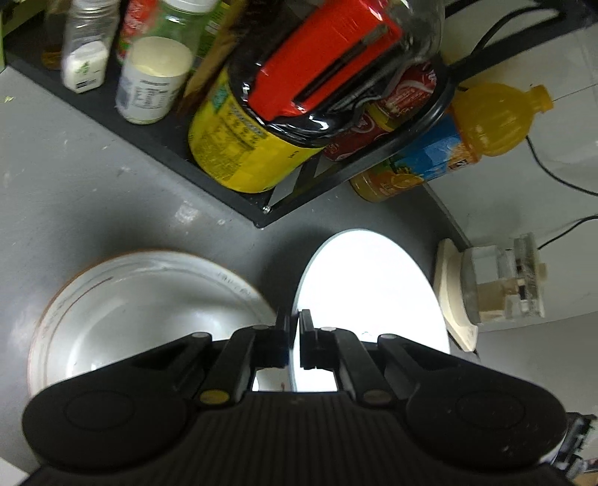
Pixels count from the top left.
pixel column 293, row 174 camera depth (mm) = 291
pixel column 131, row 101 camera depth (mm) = 161
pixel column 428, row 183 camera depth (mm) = 411
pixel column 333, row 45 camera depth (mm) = 100
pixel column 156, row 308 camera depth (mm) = 172
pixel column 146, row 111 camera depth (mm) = 175
